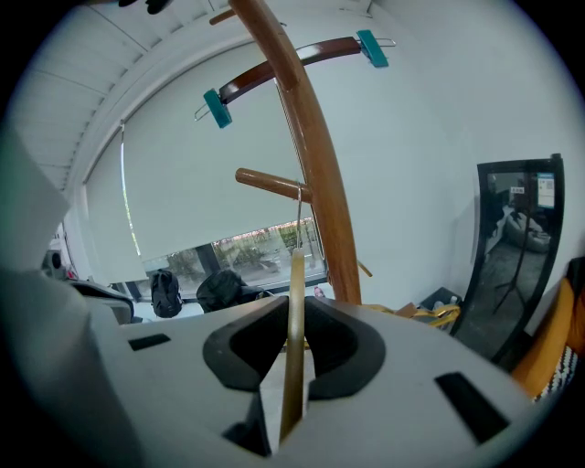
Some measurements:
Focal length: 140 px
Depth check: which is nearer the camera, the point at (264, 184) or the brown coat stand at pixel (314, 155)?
the brown coat stand at pixel (314, 155)
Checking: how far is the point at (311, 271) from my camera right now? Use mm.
1120 millimeters
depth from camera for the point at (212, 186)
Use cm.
83.0 centimeters
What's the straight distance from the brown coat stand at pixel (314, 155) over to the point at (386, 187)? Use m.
0.663 meters
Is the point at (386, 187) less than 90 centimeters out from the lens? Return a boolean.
true
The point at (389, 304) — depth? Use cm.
72.9 centimeters
